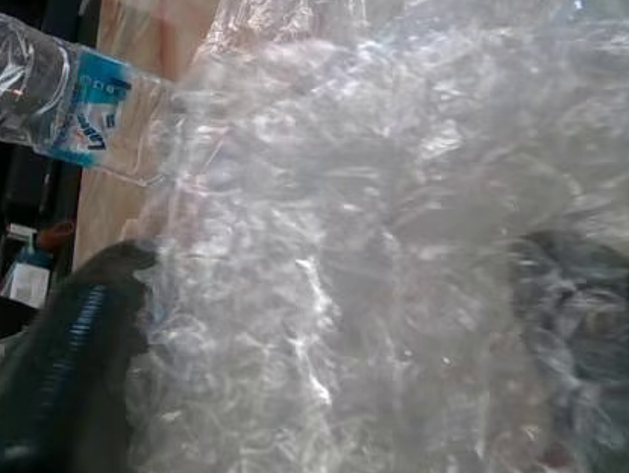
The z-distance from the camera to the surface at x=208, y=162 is 0.092 m.
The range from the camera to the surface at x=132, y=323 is 0.076 m.
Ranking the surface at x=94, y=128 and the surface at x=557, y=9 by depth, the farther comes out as the surface at x=94, y=128.
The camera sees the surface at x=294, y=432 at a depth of 0.084 m.
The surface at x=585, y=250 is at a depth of 0.083 m.
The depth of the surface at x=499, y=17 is 0.091 m.
